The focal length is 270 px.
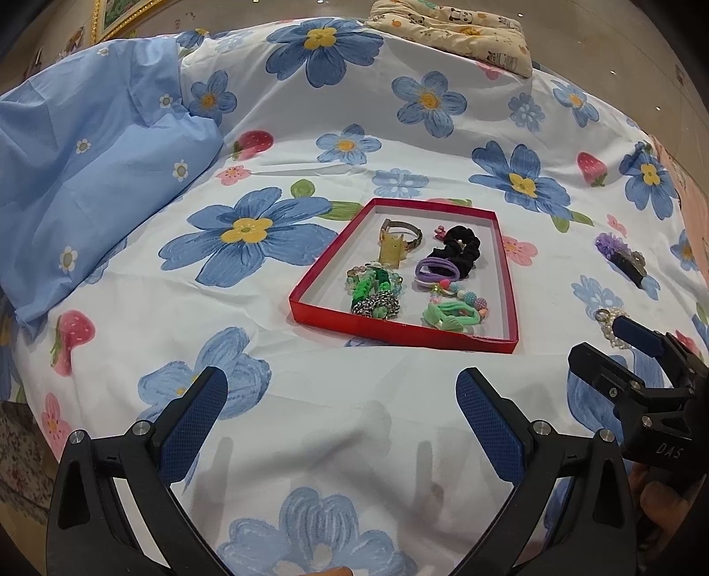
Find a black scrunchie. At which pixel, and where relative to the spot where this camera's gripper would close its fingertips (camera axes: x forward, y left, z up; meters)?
[461, 246], offset (0.201, -0.157, 0.094)

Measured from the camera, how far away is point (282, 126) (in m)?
0.568

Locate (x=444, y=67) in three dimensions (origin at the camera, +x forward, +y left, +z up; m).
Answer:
(0.439, -0.237, 0.520)

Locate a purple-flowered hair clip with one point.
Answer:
[621,259]

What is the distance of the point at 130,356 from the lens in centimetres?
20.8

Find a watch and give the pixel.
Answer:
[401, 231]

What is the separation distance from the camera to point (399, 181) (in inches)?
19.94

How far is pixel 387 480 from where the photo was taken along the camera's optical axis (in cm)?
12.0

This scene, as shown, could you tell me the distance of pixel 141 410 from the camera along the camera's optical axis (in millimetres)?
161

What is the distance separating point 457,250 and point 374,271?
4.66 inches

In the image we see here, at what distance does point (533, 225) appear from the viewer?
15.10 inches

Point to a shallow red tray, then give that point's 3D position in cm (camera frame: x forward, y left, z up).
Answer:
(401, 331), at (22.0, -4.9, -3.3)

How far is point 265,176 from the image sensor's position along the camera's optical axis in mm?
538

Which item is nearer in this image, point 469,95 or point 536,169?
point 469,95

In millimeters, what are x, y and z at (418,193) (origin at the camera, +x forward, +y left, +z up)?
(485, -148, 188)

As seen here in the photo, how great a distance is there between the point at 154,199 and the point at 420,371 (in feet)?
1.850

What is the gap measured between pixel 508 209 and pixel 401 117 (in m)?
0.313

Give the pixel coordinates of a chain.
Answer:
(375, 297)

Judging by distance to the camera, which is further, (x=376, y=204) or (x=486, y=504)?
(x=376, y=204)

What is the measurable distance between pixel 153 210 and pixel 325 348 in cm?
49.3

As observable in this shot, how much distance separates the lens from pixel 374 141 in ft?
1.813

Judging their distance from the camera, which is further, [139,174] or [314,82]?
[314,82]

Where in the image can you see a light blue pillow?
(89, 155)
